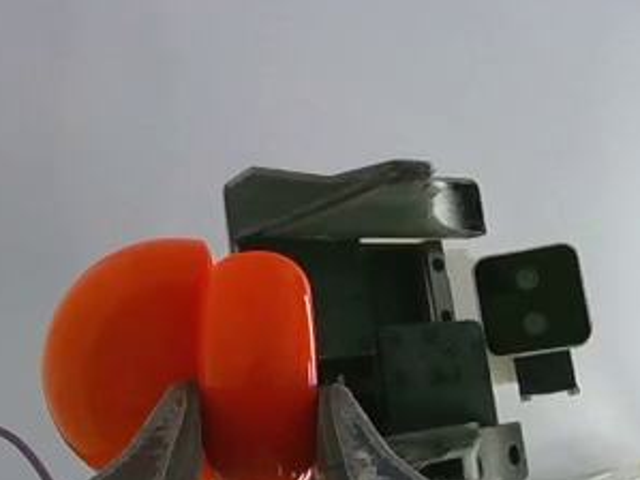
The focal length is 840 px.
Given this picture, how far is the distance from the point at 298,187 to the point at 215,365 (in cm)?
11.1

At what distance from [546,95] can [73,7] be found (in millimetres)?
459

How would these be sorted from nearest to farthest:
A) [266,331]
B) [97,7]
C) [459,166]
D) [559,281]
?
[266,331]
[559,281]
[97,7]
[459,166]

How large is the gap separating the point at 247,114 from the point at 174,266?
2.100ft

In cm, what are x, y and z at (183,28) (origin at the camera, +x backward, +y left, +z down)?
(-73.0, 12.0, -18.3)

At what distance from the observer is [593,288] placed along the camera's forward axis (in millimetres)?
966

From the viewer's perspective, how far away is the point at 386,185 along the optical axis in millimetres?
217

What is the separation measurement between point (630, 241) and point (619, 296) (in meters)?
0.071

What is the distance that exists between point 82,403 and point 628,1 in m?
0.808

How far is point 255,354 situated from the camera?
0.131 metres

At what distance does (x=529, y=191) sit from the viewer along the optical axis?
0.890 metres

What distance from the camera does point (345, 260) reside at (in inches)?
11.21

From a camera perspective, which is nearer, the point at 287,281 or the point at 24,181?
the point at 287,281

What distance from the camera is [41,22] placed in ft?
2.286

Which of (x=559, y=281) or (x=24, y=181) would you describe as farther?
(x=24, y=181)

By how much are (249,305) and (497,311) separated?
222mm

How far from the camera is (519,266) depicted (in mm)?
341

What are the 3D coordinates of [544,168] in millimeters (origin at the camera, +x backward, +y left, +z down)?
(-884, -232, -73)

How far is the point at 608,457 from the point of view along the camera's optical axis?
1.088m

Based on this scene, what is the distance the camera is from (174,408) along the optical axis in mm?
122

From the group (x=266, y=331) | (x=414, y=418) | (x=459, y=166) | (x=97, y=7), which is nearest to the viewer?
(x=266, y=331)

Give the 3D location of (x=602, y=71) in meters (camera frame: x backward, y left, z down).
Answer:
(-0.854, -0.280, -0.166)

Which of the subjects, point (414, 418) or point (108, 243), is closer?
point (414, 418)
